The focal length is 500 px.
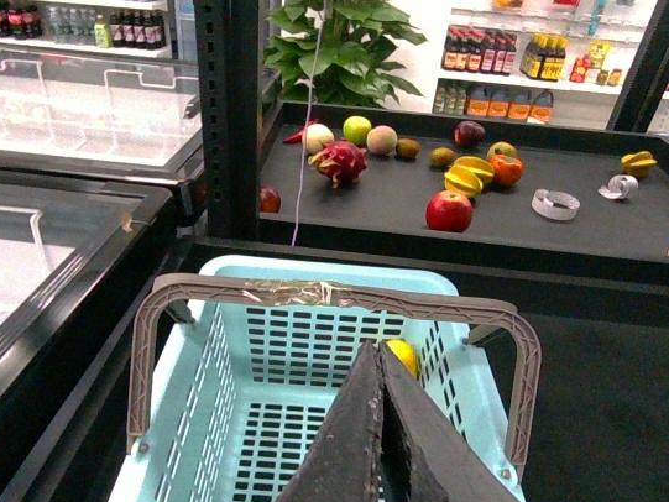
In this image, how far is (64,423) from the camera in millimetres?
500

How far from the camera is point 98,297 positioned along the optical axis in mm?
574

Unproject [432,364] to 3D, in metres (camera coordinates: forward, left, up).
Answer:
(0.551, -0.109, -0.127)

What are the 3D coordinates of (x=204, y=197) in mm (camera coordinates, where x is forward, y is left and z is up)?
(870, 230, 95)

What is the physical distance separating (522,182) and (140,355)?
120.5 centimetres

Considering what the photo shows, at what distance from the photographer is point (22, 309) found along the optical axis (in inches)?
20.44

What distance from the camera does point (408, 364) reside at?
0.568 metres

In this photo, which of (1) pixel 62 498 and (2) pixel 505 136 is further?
(2) pixel 505 136

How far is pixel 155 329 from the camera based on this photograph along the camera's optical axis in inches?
13.58

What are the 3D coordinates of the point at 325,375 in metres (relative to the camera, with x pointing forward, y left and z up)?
(0.640, 0.011, -0.162)

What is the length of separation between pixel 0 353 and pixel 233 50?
0.483 m

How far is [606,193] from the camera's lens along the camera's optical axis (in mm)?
1301

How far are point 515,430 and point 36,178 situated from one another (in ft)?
2.582

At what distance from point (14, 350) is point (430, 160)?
1126mm

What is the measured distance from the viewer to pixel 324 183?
122.4cm

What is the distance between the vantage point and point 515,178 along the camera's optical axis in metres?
1.274

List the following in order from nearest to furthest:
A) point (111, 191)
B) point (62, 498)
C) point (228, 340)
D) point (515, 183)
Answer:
point (62, 498) < point (228, 340) < point (111, 191) < point (515, 183)

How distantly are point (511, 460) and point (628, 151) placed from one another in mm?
1471

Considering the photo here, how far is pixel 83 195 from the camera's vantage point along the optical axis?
0.757 meters

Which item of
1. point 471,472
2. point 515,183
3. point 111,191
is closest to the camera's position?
point 471,472

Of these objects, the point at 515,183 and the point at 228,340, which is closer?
the point at 228,340

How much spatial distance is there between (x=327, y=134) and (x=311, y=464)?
130.2 centimetres

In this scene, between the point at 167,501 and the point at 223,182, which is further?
the point at 223,182
